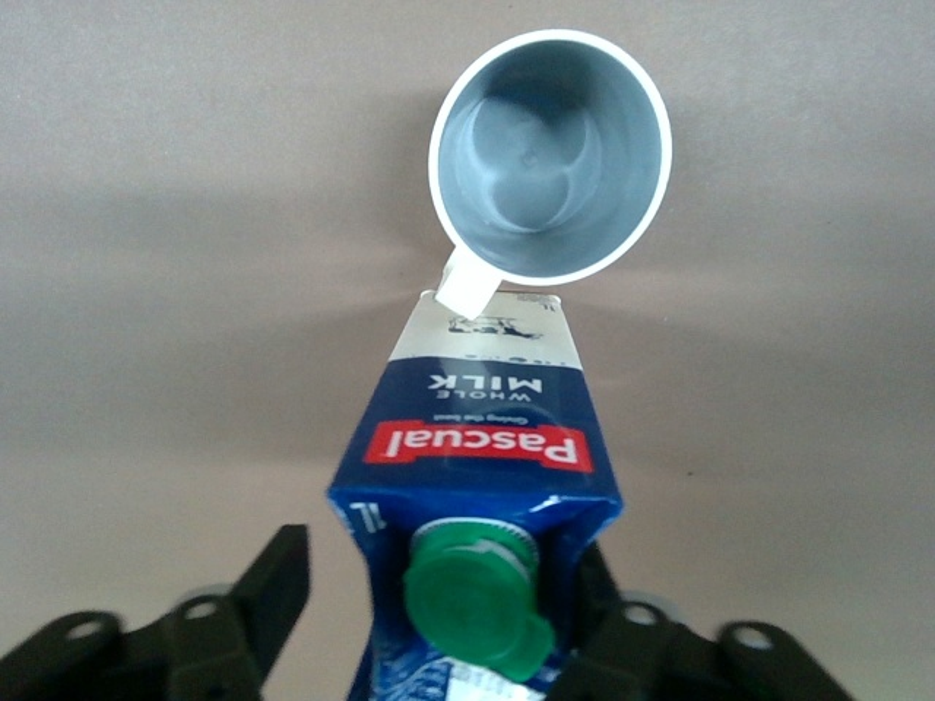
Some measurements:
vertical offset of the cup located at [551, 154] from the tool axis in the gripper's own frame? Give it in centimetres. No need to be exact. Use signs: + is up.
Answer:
15
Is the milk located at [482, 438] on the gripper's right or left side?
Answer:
right
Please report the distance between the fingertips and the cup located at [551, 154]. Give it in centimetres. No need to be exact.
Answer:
20
